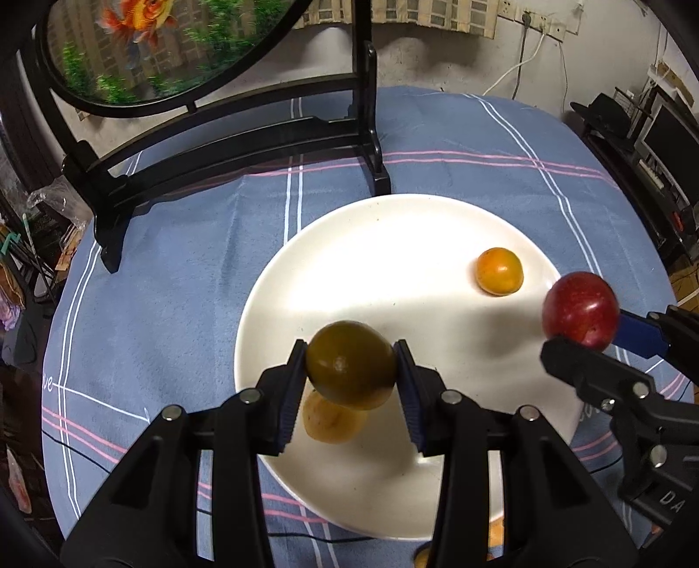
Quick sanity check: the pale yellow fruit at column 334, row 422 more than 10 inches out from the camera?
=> no
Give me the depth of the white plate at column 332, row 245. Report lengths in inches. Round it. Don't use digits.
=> eight inches
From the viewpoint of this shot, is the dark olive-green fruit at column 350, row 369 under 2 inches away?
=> no
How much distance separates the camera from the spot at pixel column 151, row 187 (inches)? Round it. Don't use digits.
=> ten inches
